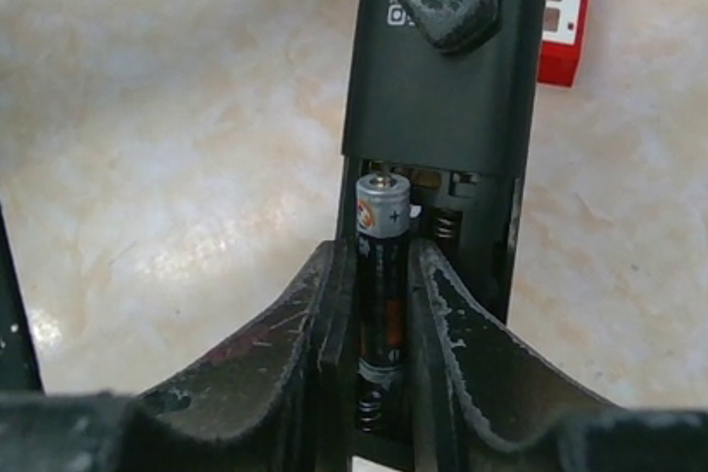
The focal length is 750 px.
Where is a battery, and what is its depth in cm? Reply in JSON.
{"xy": [380, 189], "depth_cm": 13.5}
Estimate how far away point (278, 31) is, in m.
0.48
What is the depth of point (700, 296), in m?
0.39
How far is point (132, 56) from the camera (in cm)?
48.0
